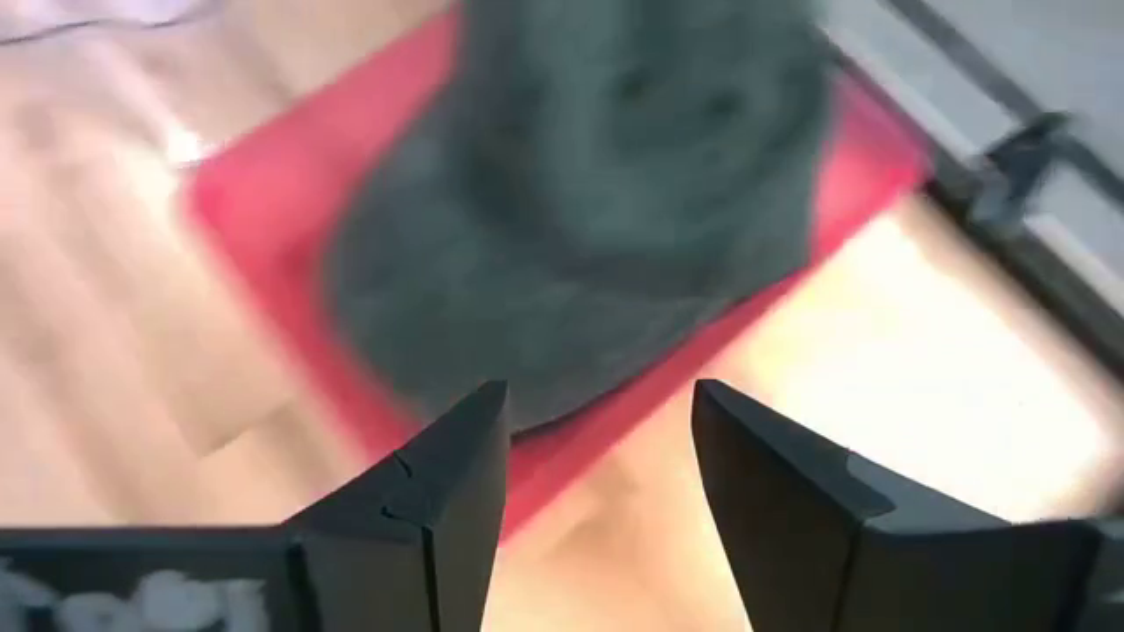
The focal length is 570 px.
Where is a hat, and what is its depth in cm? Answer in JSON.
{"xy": [580, 209], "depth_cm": 20.5}
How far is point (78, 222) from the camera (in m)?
0.28
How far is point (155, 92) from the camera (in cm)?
30.6
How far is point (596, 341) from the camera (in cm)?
22.2
